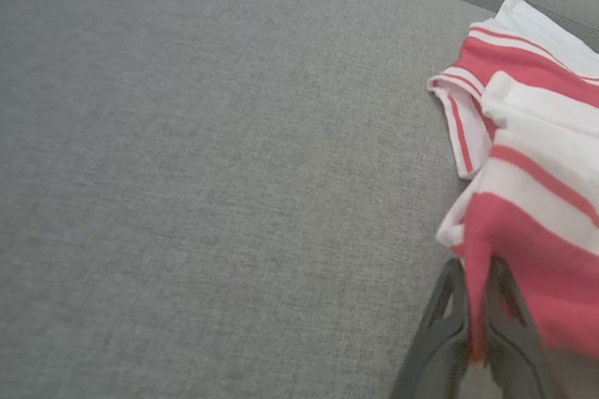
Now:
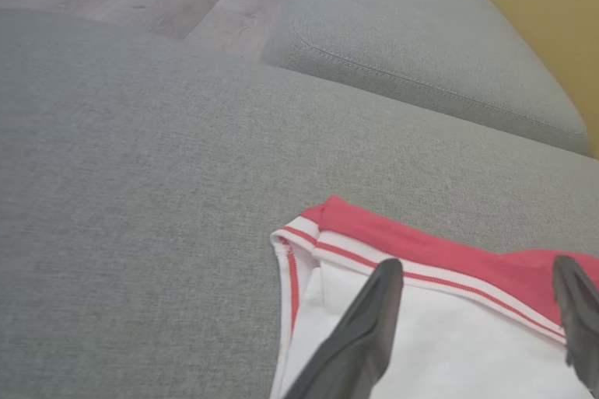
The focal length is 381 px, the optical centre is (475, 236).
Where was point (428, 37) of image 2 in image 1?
out of view
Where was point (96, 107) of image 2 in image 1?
[258, 16]
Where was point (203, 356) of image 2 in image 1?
[388, 327]
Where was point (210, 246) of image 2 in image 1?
[387, 191]
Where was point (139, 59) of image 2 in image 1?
out of view
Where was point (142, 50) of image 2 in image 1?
out of view
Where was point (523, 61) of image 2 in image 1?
out of view
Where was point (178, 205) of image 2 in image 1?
[350, 138]
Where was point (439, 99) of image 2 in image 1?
[583, 37]
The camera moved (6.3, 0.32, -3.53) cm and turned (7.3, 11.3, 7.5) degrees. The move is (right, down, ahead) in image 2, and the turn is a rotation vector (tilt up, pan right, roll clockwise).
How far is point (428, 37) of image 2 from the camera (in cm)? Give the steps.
In image 1: out of view, so can't triangulate
Depth by eye ~ 61.3 cm
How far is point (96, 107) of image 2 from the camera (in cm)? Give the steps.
In image 1: (258, 16)
Lens distortion: too large to triangulate
Depth by eye ~ 22.2 cm
